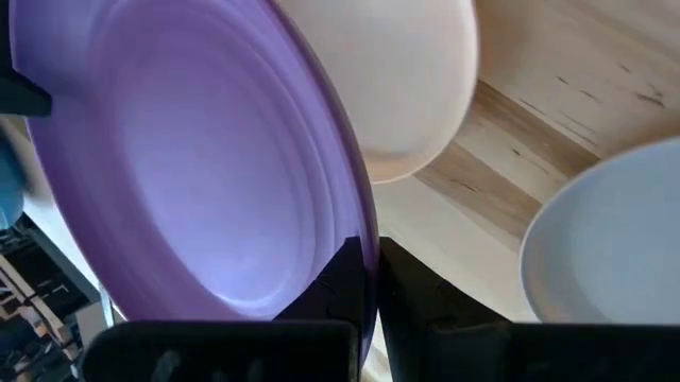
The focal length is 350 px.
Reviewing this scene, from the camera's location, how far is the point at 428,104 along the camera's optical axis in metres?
0.24

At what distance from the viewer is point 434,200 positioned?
10.83 inches

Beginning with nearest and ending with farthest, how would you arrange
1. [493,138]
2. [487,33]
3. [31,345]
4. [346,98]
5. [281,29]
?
[281,29] → [487,33] → [493,138] → [346,98] → [31,345]

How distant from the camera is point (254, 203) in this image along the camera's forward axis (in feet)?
0.46

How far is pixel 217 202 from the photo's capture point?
15.0 centimetres

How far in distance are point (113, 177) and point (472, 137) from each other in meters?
0.22

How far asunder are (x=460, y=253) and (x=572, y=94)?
0.468ft

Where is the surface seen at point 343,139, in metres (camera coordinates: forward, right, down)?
(0.083, 0.000, -0.013)

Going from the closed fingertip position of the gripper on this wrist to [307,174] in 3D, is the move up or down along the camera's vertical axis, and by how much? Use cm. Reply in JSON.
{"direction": "up", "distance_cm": 2.6}

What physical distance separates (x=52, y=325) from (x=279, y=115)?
391.8 centimetres

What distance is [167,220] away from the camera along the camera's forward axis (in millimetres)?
172

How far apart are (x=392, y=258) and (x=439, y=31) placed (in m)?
0.18

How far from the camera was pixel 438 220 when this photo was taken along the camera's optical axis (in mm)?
281

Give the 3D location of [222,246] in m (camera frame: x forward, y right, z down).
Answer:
(0.157, -0.055, 0.024)

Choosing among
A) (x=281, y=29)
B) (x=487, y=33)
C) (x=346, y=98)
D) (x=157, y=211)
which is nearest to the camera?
(x=281, y=29)

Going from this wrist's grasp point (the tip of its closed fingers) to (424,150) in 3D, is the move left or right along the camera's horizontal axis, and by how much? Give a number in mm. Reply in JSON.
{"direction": "right", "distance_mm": 49}

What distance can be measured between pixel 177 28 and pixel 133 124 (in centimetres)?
6.0

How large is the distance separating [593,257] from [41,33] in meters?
0.32

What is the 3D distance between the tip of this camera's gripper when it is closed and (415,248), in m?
0.21

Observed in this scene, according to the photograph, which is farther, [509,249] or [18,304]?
[18,304]

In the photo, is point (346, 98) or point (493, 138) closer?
point (493, 138)

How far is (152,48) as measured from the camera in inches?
5.28

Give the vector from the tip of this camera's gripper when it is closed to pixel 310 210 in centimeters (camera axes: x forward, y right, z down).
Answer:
(1.4, -2.1, -1.3)

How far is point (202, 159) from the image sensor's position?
0.14m

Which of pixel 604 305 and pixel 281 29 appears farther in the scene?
pixel 604 305

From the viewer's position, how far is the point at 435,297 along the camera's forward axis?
67 mm

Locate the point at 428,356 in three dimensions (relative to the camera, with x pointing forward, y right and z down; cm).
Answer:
(5.9, 1.5, 2.8)
